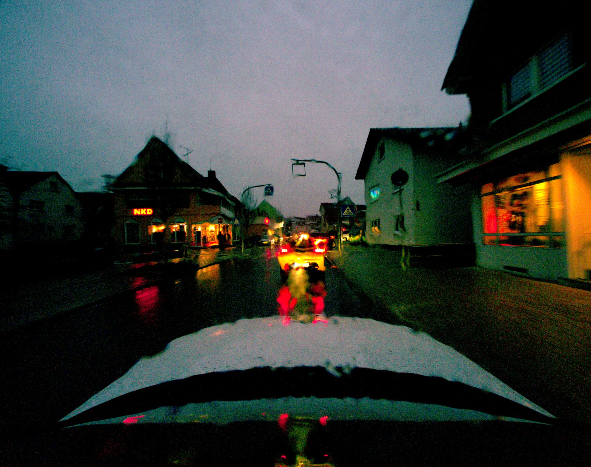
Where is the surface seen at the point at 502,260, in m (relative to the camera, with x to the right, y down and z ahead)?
(6.31, 0.87, 6.89)

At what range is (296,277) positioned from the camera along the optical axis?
763 cm

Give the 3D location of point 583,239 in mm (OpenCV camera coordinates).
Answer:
(6281, 171, 4896)

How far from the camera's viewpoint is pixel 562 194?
195 inches

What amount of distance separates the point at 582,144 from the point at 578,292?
2997mm

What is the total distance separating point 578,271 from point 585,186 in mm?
1859

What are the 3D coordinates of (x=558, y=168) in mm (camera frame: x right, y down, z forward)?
(5838, -1423, 4990)

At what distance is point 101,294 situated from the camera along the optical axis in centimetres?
635

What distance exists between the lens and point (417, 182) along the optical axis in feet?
40.3

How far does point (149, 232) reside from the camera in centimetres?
2559

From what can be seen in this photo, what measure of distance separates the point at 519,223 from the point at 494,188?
1327 mm

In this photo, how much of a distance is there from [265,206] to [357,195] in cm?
6579

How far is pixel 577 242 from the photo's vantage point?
191 inches

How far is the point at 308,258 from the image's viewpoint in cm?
777

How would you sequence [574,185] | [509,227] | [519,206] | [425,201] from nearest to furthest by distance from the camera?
[574,185]
[519,206]
[509,227]
[425,201]

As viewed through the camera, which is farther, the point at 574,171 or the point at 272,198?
the point at 272,198

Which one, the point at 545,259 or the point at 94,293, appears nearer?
the point at 545,259

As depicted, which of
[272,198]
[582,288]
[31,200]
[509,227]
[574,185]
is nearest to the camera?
[582,288]

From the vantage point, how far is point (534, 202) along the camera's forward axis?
20.0 feet

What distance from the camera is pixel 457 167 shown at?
718 centimetres

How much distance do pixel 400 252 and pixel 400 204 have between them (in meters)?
2.96

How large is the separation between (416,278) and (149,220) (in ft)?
91.2

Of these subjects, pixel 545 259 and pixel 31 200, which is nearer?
pixel 545 259
